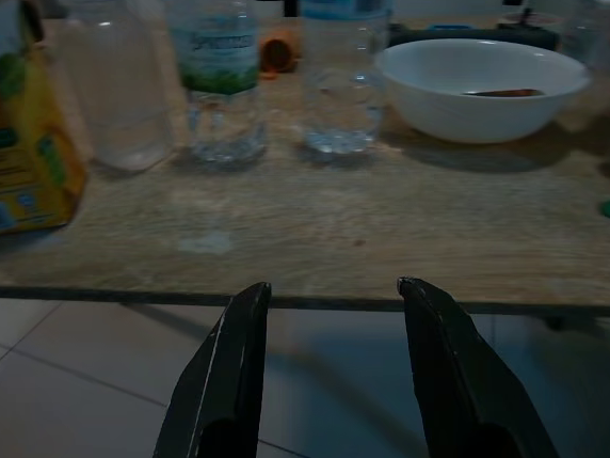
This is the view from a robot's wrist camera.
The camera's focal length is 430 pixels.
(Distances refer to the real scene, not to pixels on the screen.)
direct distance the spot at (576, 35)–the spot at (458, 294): 41.9 centimetres
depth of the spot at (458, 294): 21.0 centimetres
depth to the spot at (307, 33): 28.3 centimetres
